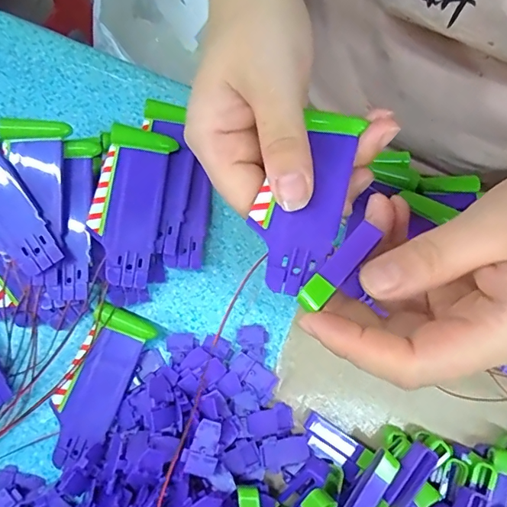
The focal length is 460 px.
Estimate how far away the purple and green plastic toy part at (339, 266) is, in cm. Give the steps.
Edges: (375, 227), (302, 308)
Actual span ≈ 4.3 cm
Apparent span = √((375 - 302)² + (308 - 227)²) = 109 px
Distance from the camera = focal length × actual span / apparent span = 460 × 4.3 / 109 = 18.1 cm
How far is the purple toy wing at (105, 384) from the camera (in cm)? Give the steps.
Edges: (133, 312), (55, 466)
Actual span ≈ 9.5 cm
Apparent span = √((133 - 55)² + (466 - 312)²) = 173 px
Distance from the camera = focal length × actual span / apparent span = 460 × 9.5 / 173 = 25.3 cm
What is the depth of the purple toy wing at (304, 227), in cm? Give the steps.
Edges: (326, 112), (274, 292)
Actual span ≈ 8.1 cm
Apparent span = √((326 - 274)² + (292 - 112)²) = 187 px
Distance from the camera = focal length × actual span / apparent span = 460 × 8.1 / 187 = 19.9 cm
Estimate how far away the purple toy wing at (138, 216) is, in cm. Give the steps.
Edges: (147, 130), (111, 286)
Actual span ≈ 9.1 cm
Apparent span = √((147 - 111)² + (286 - 130)²) = 160 px
Distance from the camera = focal length × actual span / apparent span = 460 × 9.1 / 160 = 26.2 cm
